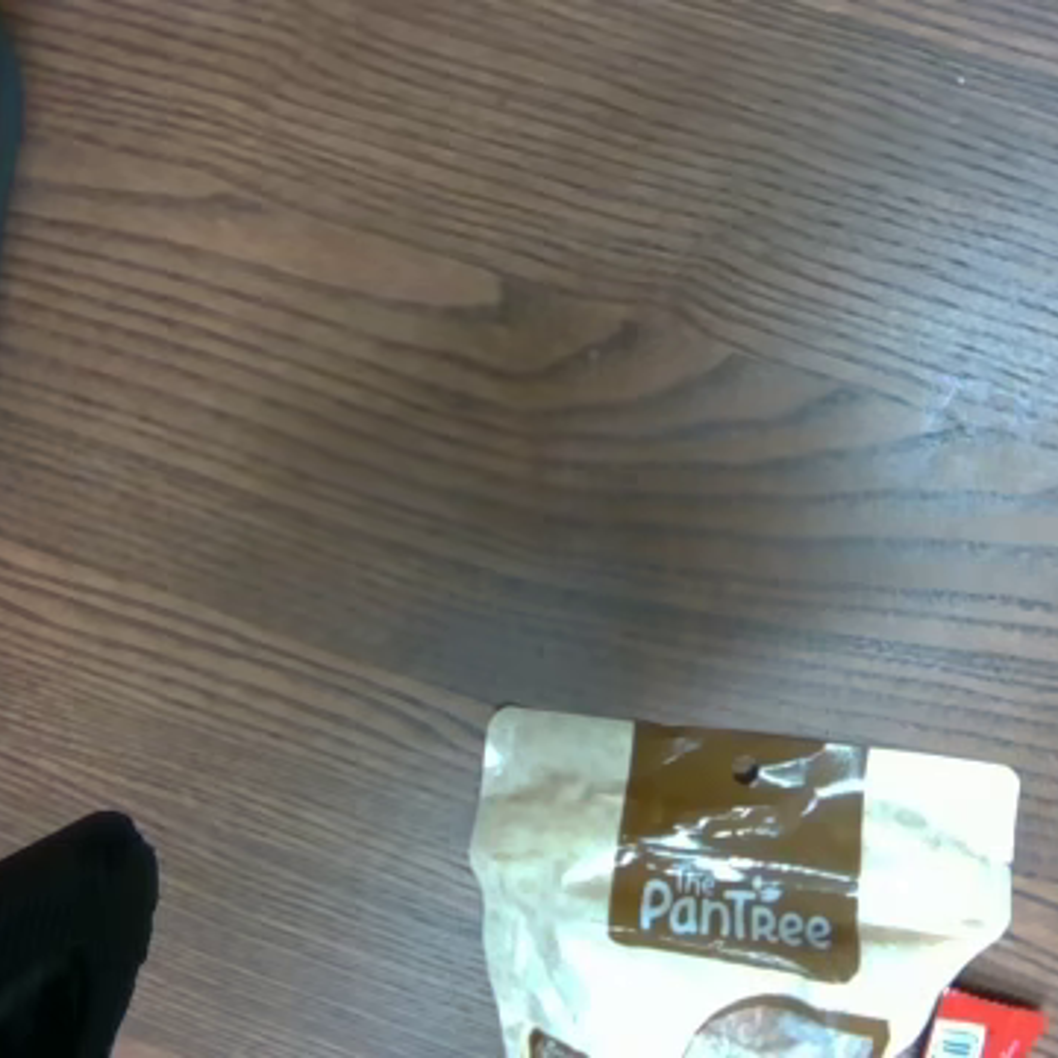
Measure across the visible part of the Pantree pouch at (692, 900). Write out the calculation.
Real size ≈ 15.3 cm
Edge pixels: (479, 879), (1000, 932)
Size in the image = √((1000 - 479)² + (932 - 879)²) = 524 px
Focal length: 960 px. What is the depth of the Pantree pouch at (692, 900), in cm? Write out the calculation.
Depth = focal length · real size / size in the image = 960 · 15.3 / 524 = 28.0 cm
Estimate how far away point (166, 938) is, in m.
0.319
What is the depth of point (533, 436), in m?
0.274
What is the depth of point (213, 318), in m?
0.278
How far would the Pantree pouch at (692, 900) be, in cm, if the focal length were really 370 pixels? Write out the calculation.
Depth = focal length · real size / size in the image = 370 · 15.3 / 524 = 10.8 cm
